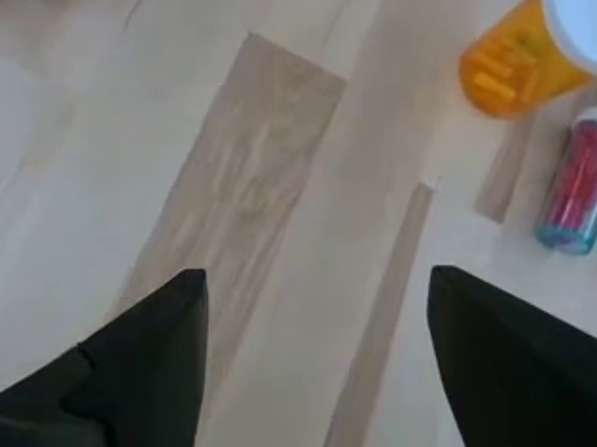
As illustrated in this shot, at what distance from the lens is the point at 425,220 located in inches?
10.25

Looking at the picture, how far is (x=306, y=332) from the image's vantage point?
23.6 centimetres

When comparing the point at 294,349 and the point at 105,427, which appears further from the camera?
the point at 294,349

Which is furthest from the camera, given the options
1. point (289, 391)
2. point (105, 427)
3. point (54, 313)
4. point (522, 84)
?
point (522, 84)

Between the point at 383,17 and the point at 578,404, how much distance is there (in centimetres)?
23.1

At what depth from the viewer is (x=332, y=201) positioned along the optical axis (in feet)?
0.813

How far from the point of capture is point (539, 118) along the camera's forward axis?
0.287 m

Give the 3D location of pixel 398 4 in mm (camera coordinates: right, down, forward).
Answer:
(45, -98, 273)

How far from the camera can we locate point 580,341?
77 millimetres

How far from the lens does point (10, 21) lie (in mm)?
217

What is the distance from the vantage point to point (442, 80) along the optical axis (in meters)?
0.273

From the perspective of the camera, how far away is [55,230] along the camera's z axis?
8.35 inches

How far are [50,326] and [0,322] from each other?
0.016 meters

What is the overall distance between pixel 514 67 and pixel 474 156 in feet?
0.138

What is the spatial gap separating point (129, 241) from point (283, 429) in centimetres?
8.8

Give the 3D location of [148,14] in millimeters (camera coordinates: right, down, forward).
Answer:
(-59, -82, 234)

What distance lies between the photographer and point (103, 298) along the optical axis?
214 mm

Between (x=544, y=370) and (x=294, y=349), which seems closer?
(x=544, y=370)

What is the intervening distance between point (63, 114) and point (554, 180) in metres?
0.211

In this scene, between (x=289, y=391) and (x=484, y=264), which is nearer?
(x=289, y=391)

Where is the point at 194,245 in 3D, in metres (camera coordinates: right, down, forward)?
(-0.039, 0.008, 0.228)

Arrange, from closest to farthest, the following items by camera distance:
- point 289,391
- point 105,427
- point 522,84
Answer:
1. point 105,427
2. point 289,391
3. point 522,84

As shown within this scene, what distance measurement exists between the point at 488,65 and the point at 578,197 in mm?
68
